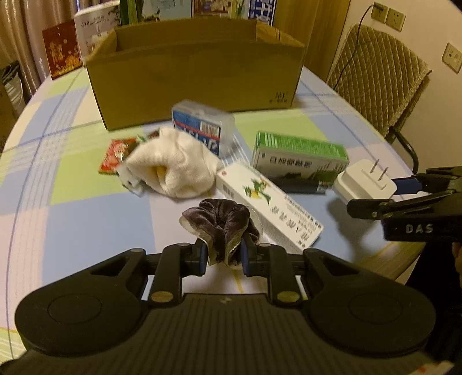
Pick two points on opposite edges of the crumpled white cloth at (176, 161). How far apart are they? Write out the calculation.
Actual size: about 7.8 cm
Opposite edges: (156, 191), (193, 137)
Size in the image = sqrt((193 - 156)^2 + (191 - 137)^2) = 65 px
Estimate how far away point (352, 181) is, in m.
0.189
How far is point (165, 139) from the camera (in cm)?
21.3
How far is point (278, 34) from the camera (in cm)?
34.4
